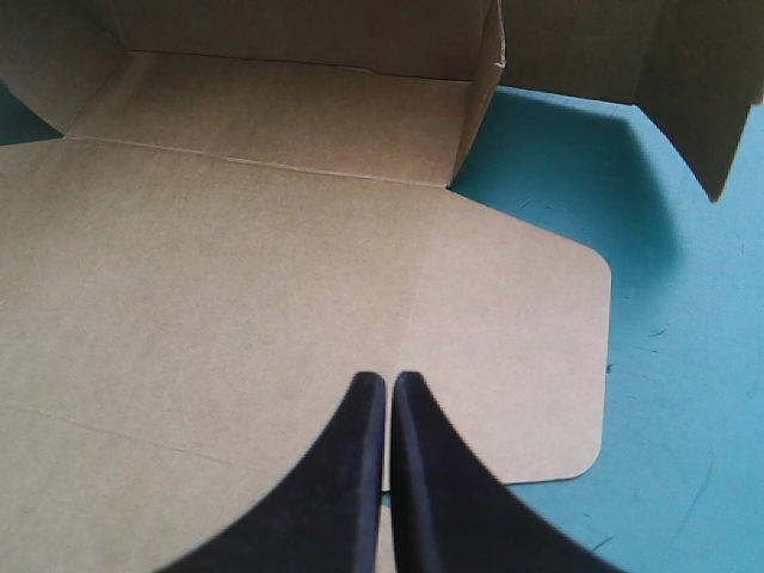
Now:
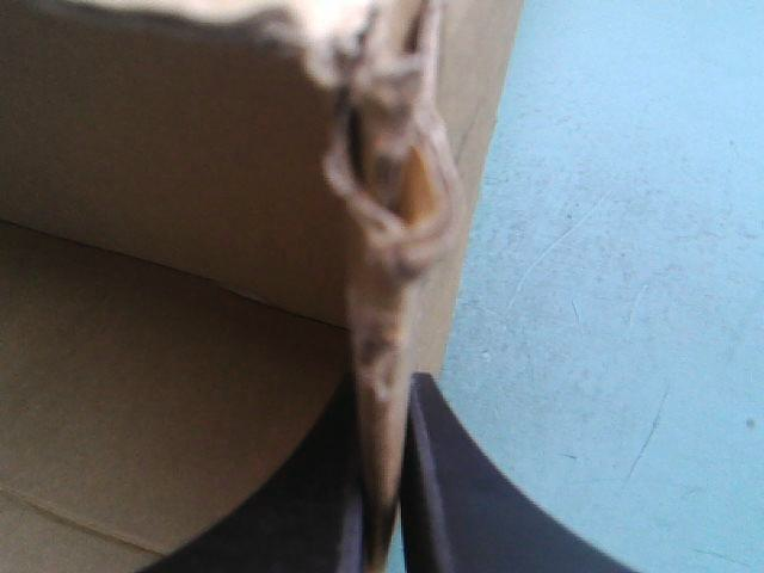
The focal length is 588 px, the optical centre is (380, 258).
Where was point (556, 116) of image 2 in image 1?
out of view
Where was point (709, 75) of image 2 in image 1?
out of view
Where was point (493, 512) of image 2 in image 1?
on the gripper
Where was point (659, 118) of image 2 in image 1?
out of view
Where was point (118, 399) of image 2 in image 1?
[290, 123]
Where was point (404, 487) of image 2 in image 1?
on the gripper
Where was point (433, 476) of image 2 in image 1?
on the gripper
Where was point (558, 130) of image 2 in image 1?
out of view
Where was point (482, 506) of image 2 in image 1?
on the gripper
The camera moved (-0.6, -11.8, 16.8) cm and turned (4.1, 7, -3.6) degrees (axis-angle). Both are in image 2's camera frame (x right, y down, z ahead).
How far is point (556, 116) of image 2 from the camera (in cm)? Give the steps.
Same point in image 1: out of view, so can't triangulate
Depth by eye ≈ 34.3 cm
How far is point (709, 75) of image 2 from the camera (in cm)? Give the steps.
Same point in image 1: out of view, so can't triangulate
Depth by eye ≈ 37.5 cm
